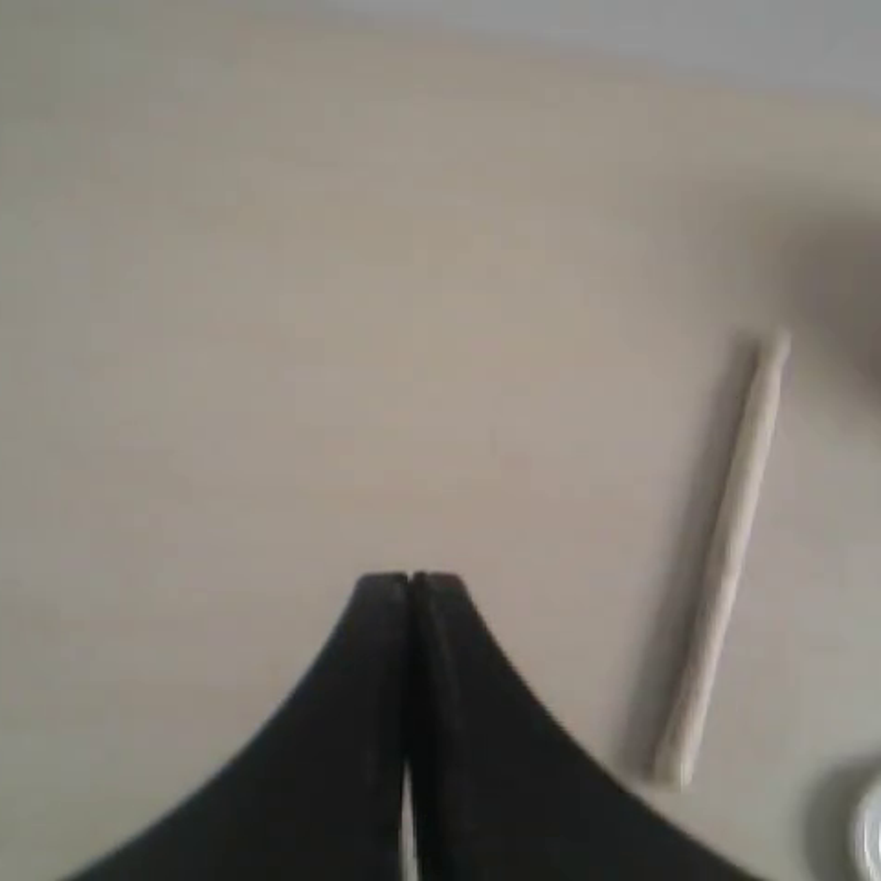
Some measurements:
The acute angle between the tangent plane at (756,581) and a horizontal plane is 0 degrees.
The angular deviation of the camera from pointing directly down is 21 degrees.
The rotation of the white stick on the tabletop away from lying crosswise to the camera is 70 degrees.
